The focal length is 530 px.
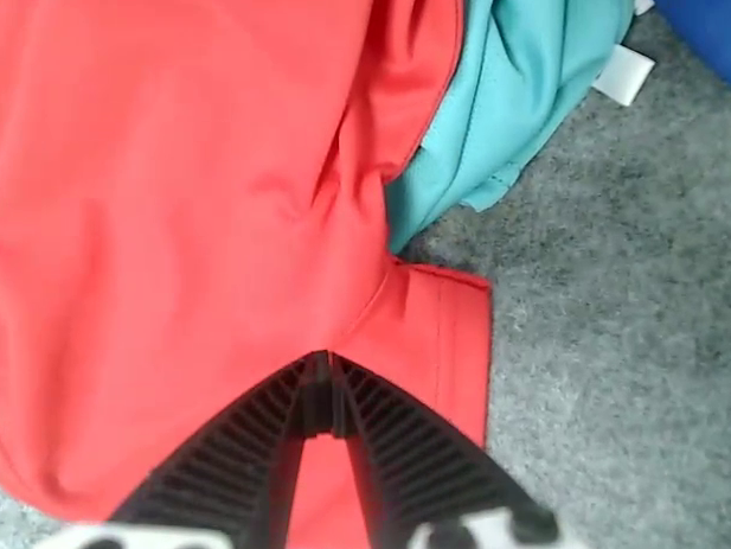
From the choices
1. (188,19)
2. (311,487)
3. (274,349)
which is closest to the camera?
(188,19)

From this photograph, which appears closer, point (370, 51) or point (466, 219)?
point (370, 51)

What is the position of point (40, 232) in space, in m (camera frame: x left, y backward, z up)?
(0.102, -0.168, 0.013)

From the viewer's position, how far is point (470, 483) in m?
0.086

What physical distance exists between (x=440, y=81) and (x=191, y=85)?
0.222 feet

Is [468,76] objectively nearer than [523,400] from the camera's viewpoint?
Yes

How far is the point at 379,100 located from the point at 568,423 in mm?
121

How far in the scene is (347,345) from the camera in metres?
0.179

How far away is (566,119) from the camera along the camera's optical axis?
0.168 metres

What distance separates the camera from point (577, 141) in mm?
169

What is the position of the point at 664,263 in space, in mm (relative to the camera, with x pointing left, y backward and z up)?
(-95, -171, 3)

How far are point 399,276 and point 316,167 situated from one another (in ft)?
0.142

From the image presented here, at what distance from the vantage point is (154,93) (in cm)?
15.0

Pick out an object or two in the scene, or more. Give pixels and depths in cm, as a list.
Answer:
- red shirt (164, 227): 16.4 cm

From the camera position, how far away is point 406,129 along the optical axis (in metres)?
0.148

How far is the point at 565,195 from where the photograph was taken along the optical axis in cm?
17.1

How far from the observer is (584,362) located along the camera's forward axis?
0.177 meters

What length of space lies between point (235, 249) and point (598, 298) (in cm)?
11.7
